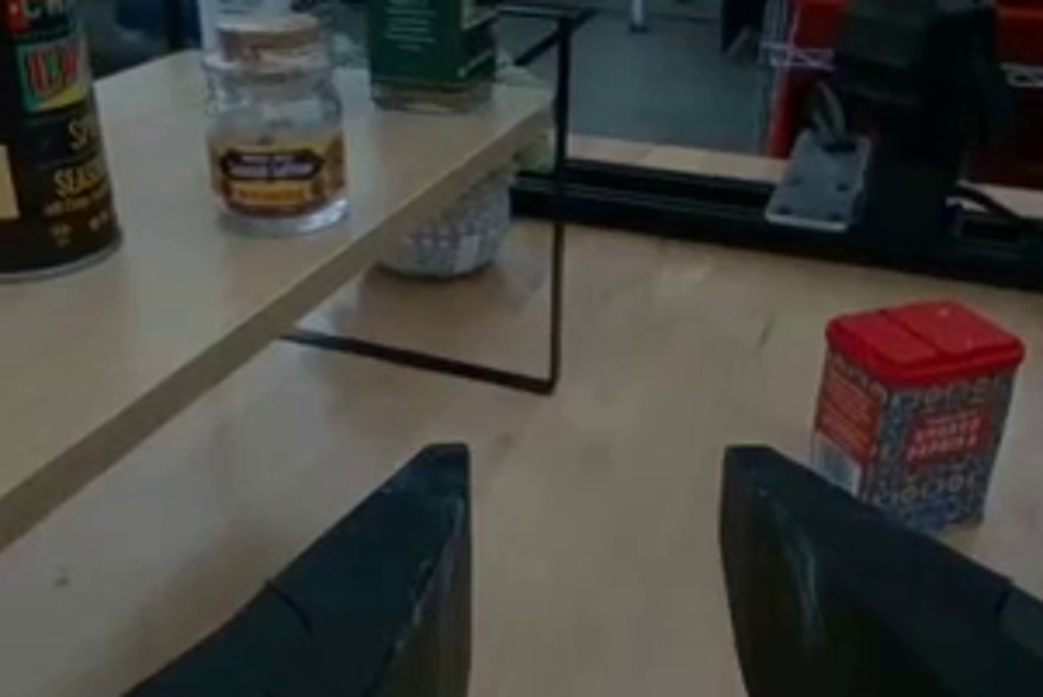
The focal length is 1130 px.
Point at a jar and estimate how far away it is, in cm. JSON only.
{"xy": [272, 88], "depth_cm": 32.4}
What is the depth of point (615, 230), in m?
0.727
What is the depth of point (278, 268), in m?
0.314
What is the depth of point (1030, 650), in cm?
6.6
